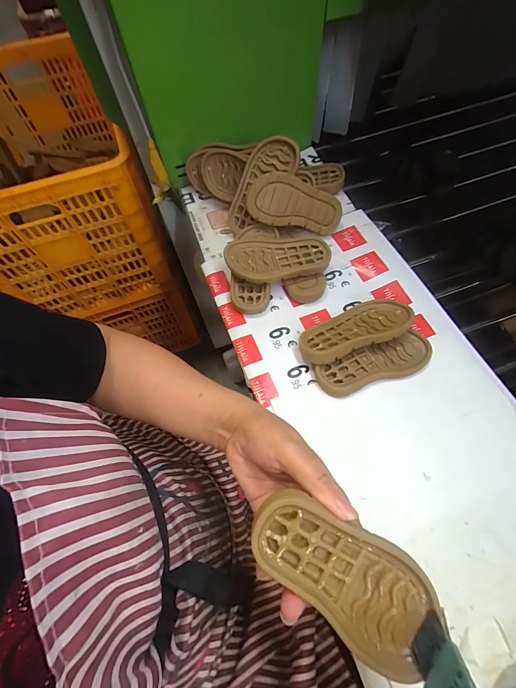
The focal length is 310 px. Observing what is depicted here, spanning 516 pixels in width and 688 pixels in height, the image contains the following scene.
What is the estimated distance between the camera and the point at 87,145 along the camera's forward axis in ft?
3.808

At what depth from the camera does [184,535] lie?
30.0 centimetres

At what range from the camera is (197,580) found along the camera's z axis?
28.0 cm

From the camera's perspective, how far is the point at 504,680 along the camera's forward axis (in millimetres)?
250

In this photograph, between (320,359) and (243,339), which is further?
(243,339)

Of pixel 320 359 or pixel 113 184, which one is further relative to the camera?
pixel 113 184

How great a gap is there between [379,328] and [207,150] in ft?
1.237

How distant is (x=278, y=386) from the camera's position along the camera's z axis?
1.214 feet

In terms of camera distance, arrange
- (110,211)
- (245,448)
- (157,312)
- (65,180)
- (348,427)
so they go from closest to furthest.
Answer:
1. (245,448)
2. (348,427)
3. (65,180)
4. (110,211)
5. (157,312)

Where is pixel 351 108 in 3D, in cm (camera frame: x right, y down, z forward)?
(16.8, -42.3, 56.4)

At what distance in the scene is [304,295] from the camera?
419mm

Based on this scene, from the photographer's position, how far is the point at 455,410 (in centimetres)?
34.5

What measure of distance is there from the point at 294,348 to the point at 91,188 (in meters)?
0.545

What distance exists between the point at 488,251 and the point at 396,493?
400 millimetres

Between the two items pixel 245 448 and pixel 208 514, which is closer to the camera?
pixel 245 448

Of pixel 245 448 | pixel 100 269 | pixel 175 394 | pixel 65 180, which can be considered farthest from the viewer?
pixel 100 269

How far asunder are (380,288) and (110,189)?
56.9 centimetres

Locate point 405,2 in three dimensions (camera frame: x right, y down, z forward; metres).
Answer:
(0.201, -0.464, 0.428)

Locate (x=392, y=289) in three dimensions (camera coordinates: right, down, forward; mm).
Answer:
(182, -74, 427)

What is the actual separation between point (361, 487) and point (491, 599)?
134 millimetres

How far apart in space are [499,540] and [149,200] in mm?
903

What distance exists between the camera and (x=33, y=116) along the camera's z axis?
1097 millimetres

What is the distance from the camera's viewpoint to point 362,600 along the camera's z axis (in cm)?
20.7
